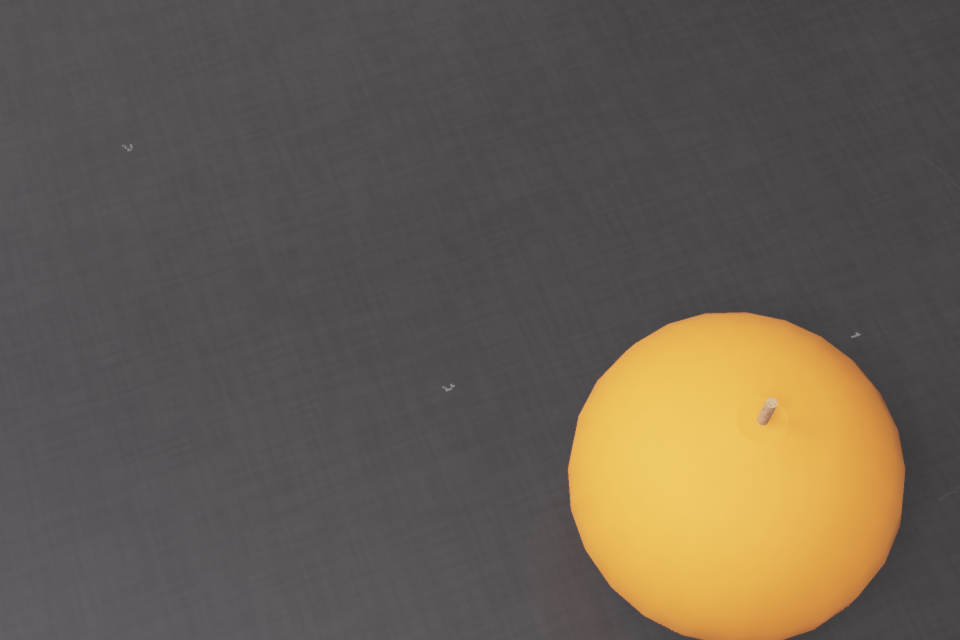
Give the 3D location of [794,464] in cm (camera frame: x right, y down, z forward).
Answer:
(6.8, 3.1, 30.9)

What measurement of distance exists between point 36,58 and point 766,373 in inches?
9.94

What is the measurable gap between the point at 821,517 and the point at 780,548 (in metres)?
0.011

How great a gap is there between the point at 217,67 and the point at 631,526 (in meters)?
0.208

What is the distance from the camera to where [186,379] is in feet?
1.291

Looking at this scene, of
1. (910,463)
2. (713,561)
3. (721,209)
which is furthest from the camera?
(721,209)

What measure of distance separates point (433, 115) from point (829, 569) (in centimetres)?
19.1

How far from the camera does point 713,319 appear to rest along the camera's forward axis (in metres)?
0.336

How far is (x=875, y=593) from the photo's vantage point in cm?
37.0

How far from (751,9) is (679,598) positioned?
21.3 centimetres

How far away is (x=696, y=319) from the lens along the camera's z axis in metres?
0.340

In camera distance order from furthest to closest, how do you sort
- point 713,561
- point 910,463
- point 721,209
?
point 721,209, point 910,463, point 713,561

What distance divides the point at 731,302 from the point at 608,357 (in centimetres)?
4.0

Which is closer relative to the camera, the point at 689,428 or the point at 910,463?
the point at 689,428

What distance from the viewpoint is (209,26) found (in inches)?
17.54

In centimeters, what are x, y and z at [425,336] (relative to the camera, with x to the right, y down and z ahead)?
(-1.5, 0.5, 40.0)

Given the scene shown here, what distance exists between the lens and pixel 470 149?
0.427 m

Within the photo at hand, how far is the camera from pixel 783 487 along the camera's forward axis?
0.307 m

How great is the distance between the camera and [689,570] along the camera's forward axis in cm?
31.3

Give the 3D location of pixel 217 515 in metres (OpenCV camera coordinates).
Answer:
(-0.069, 0.052, 0.377)

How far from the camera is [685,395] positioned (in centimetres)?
31.7

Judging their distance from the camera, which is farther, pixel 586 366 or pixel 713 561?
pixel 586 366

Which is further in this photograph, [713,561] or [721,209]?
[721,209]
